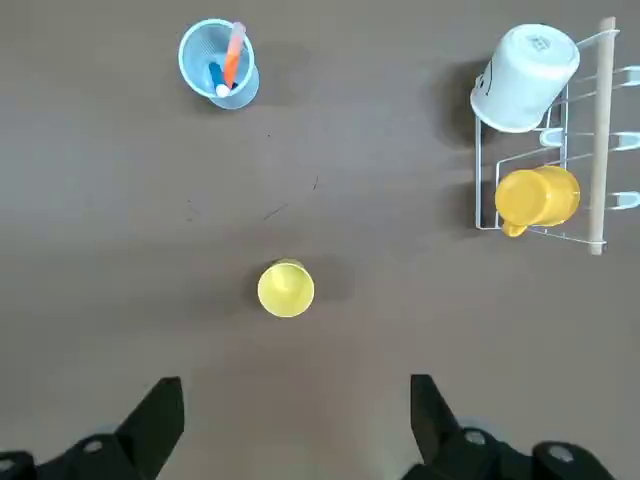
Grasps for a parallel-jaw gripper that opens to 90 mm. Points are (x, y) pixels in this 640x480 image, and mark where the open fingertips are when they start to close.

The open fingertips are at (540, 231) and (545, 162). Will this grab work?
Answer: Yes

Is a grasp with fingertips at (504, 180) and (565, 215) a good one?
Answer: No

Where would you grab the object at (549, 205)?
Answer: [[534, 233], [548, 160]]

